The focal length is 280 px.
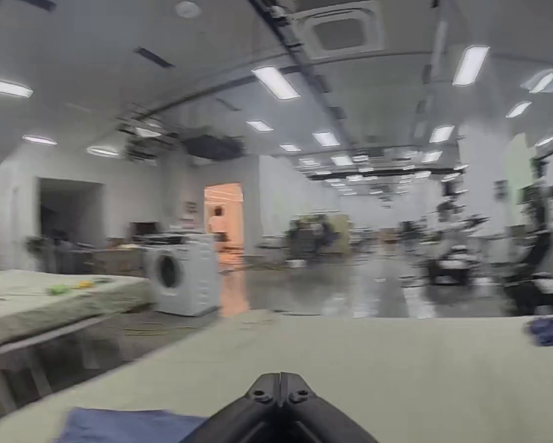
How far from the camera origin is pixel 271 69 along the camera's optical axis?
4199mm

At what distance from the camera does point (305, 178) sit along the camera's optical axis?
27.906 ft

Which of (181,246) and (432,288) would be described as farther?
(432,288)

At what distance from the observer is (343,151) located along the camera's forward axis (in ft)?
27.81

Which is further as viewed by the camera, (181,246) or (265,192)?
(265,192)

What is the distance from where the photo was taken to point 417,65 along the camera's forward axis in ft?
19.77

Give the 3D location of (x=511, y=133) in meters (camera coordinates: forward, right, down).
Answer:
(4.732, 5.242, -2.183)

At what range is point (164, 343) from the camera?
1.96 metres

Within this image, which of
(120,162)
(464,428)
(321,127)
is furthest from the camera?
(321,127)

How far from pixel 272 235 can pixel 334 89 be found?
4.63 meters

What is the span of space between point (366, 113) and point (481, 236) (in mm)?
6158

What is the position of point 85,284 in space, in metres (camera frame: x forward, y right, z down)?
(1.327, -1.086, 0.325)

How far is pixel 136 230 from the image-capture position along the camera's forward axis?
7019mm

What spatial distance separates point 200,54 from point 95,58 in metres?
2.56

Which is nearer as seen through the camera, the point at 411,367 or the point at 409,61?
the point at 411,367

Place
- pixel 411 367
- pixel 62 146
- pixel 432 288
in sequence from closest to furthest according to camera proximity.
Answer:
pixel 411 367 < pixel 432 288 < pixel 62 146

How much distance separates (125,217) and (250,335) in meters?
7.10

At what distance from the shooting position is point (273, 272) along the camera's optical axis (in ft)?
19.81

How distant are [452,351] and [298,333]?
0.53 meters

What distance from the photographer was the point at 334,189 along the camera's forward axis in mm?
8311

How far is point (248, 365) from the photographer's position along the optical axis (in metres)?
0.69

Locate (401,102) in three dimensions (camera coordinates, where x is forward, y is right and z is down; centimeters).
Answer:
(751.0, 369.3, -365.9)

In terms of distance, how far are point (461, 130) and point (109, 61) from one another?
332.99 inches
